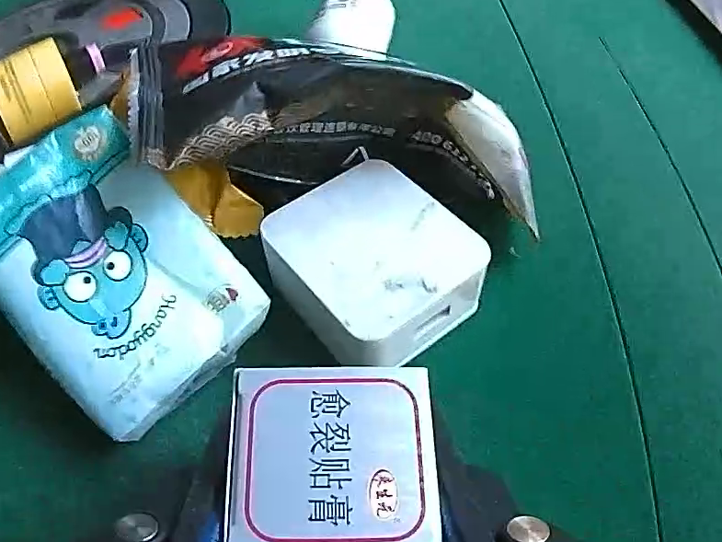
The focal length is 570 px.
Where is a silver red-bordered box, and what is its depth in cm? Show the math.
Location: (332, 466)
Endpoints: (228, 465), (437, 465)
Apparent span = 437 − 228 = 209 px
Real span ≈ 3.4 cm
Depth = focal length × real span ÷ apparent span = 570 × 3.4 ÷ 209 = 9.3 cm
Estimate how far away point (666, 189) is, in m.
0.186
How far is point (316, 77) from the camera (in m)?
0.132
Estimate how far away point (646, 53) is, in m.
0.248
